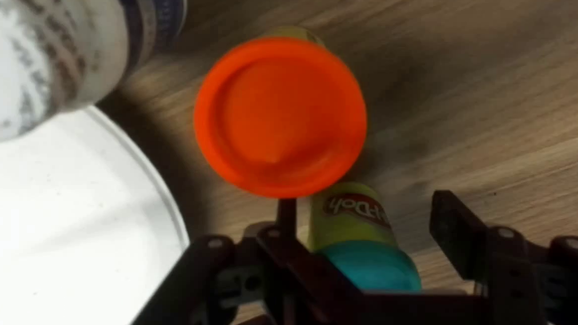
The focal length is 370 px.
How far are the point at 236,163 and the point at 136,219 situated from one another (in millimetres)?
109

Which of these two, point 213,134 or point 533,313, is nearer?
point 533,313

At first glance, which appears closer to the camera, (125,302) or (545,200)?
(545,200)

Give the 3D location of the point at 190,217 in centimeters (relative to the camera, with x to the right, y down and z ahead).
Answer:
(-5.3, 3.0, 20.1)

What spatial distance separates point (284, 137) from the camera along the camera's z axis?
113mm

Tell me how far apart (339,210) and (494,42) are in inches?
3.66

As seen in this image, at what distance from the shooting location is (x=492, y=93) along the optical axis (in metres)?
0.155

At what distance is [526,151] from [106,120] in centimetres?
18.6

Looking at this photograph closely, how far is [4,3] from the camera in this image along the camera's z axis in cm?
6.5

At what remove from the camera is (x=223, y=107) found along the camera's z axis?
107 millimetres

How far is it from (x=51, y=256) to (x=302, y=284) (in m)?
0.194

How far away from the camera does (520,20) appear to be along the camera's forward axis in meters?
0.138

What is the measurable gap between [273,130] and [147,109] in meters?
0.082

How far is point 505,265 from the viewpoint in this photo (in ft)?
0.314

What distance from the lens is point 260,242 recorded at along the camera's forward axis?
0.118m

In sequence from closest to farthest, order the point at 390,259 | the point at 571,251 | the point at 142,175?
the point at 571,251 → the point at 390,259 → the point at 142,175

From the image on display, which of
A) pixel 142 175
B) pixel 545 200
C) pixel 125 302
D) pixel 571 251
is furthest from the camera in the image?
pixel 125 302

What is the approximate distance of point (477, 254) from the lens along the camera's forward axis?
0.125 m

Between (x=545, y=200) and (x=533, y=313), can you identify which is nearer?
(x=533, y=313)

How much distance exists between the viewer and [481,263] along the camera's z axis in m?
0.107

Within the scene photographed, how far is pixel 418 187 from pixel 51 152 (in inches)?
7.10

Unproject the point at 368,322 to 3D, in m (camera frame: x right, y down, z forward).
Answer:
(0.016, 0.033, 0.075)

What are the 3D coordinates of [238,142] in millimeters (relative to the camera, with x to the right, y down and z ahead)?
(-16, -6, 115)
